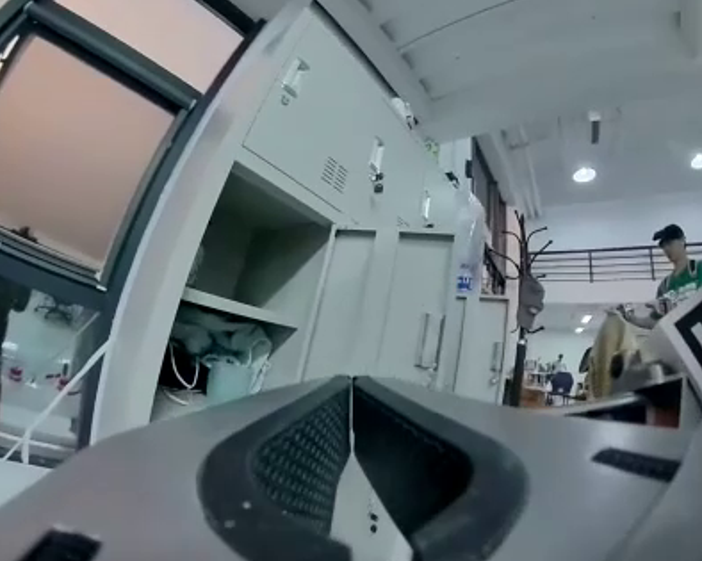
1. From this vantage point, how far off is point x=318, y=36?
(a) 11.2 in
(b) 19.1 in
(b)
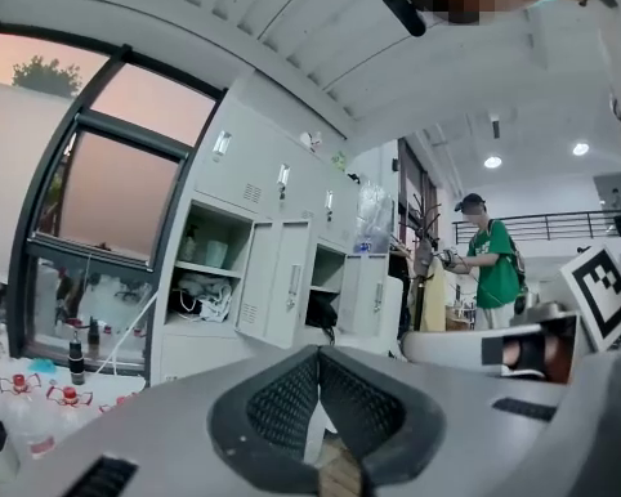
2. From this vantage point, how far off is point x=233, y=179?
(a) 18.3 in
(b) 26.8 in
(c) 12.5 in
(b)
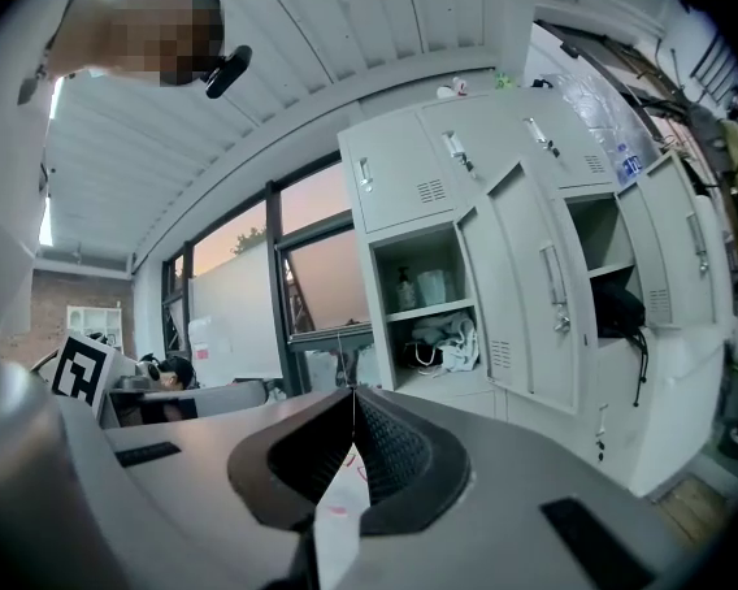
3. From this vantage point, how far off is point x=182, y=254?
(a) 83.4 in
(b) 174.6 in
(a)
